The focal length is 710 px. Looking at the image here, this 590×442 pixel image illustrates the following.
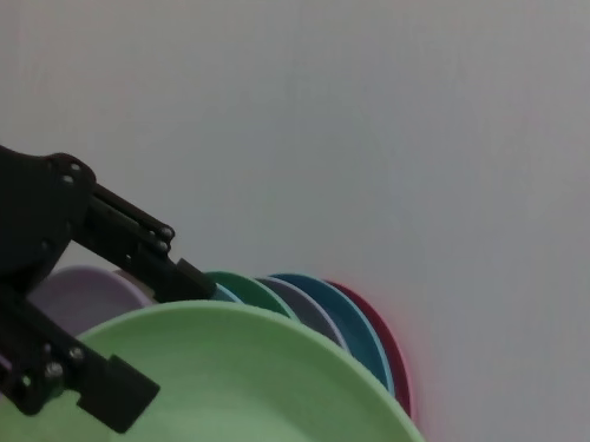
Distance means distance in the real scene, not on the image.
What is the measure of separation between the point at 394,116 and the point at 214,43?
228 millimetres

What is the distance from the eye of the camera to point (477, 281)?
1.590 feet

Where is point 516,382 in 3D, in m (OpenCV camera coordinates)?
(0.141, 0.103, 0.460)

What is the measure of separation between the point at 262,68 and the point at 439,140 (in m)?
0.200

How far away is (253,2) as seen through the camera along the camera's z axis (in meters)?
0.659

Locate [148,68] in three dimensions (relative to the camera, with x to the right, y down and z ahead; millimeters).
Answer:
(-153, -159, 746)

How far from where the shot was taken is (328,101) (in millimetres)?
589

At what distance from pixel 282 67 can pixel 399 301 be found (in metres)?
0.236

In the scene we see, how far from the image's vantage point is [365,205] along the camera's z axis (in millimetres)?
553

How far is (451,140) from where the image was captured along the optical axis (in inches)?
20.03

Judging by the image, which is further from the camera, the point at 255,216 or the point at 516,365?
the point at 255,216

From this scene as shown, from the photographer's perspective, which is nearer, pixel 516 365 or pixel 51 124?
pixel 516 365

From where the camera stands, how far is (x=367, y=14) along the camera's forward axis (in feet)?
1.879

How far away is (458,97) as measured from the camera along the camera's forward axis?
509mm

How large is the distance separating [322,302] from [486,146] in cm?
15.8

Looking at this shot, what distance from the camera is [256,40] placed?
653 millimetres

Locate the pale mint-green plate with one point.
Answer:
[230,416]

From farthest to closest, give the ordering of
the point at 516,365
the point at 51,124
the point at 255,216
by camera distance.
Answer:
1. the point at 51,124
2. the point at 255,216
3. the point at 516,365
